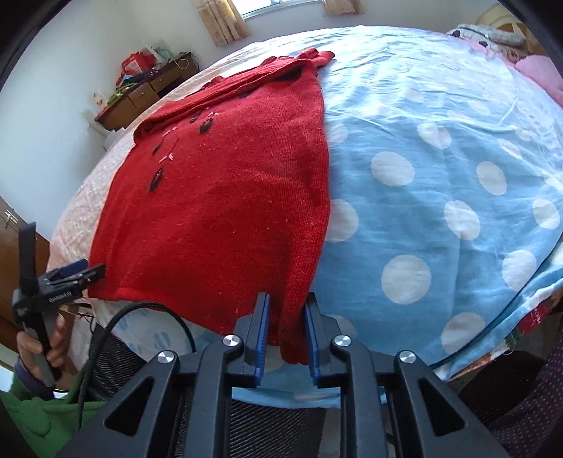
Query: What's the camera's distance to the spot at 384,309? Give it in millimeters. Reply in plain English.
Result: Seen from the camera, the spot at 384,309 lies at a depth of 109 millimeters.
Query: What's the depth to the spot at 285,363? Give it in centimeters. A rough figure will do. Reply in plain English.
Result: The spot at 285,363 is at a depth of 12 centimeters.
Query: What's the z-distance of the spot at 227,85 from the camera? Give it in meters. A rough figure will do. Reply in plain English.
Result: The camera is separated from the spot at 227,85 by 0.28 meters.
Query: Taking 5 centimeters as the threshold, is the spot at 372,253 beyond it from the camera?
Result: yes
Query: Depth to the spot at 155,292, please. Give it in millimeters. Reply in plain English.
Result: Along the camera's viewing axis, the spot at 155,292 is 156 millimeters out.
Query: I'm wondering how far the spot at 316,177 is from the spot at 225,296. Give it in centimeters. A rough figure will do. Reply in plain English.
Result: Going straight from the spot at 225,296 to the spot at 316,177 covers 10 centimeters.
